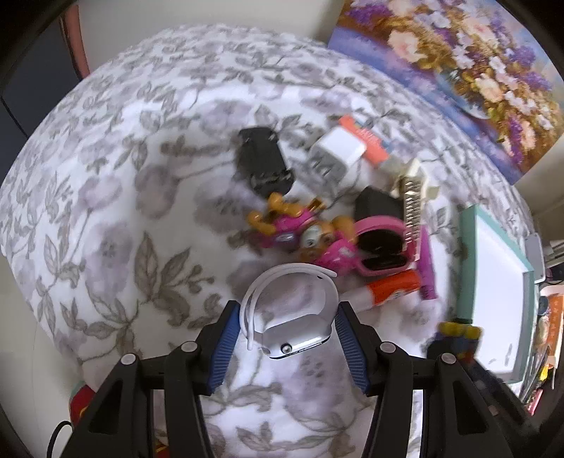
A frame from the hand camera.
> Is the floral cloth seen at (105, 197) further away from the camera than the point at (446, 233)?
no
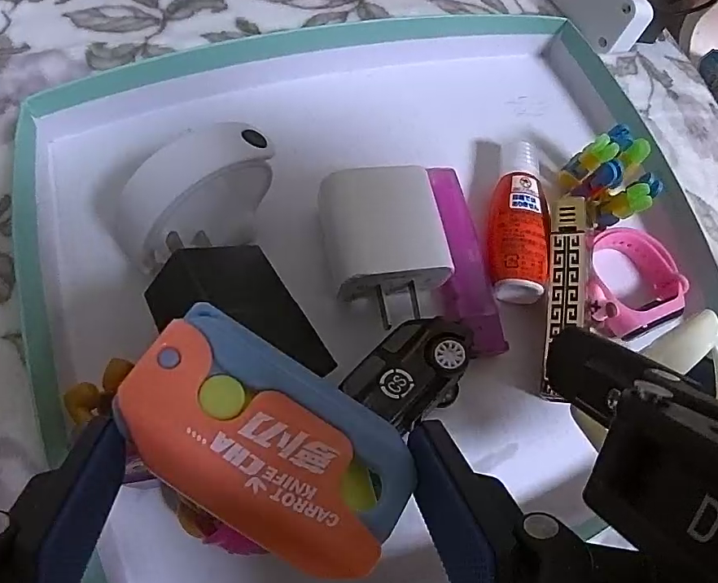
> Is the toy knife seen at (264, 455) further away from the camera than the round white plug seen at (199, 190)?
no
